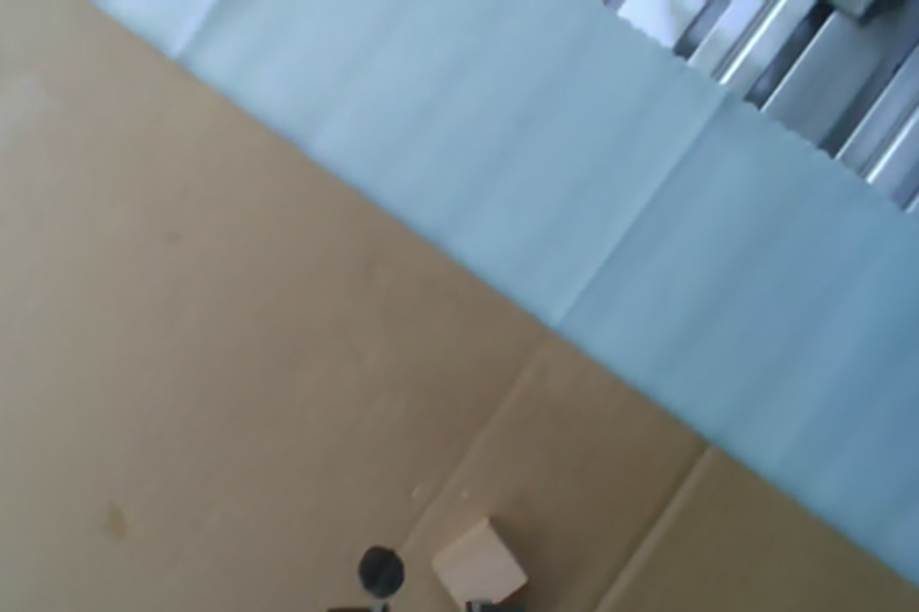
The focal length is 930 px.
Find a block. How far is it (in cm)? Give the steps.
Position in the image: (479, 567)
Opposite edges: (447, 590), (507, 550)
Size in the image = sqrt((507 - 447)^2 + (590 - 550)^2) = 72 px
Physical size: about 3.0 cm
Distance from the camera = focal length * physical size / size in the image = 930 * 3.0 / 72 = 38.8 cm
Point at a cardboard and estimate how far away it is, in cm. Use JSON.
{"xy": [172, 388], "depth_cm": 42.6}
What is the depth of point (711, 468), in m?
0.414
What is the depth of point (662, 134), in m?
0.425
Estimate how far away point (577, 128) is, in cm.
42.7
